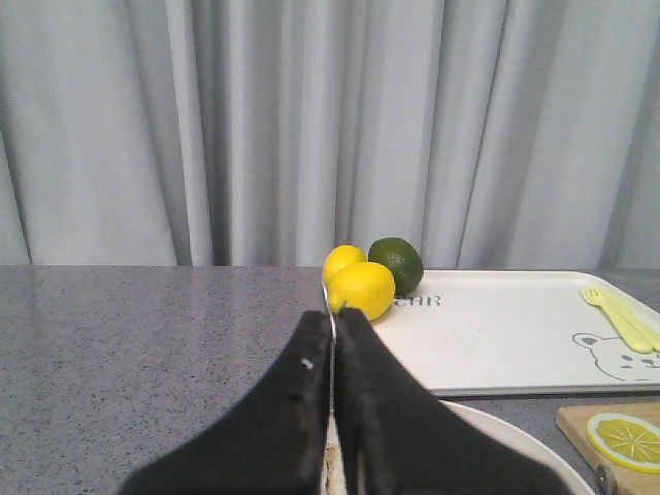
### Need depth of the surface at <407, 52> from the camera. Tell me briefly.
Its depth is about 65.2 cm.

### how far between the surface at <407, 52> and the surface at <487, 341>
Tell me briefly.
Just about 37.1 cm.

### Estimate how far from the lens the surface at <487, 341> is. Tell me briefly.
Looks like 52.4 cm.

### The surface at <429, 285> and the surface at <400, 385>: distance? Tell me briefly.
About 59.4 cm.

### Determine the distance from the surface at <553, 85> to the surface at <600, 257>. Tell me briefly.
~26.8 cm

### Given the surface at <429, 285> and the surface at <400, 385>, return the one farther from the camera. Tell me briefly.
The surface at <429, 285>.

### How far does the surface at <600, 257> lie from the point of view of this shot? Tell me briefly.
77.1 cm from the camera.

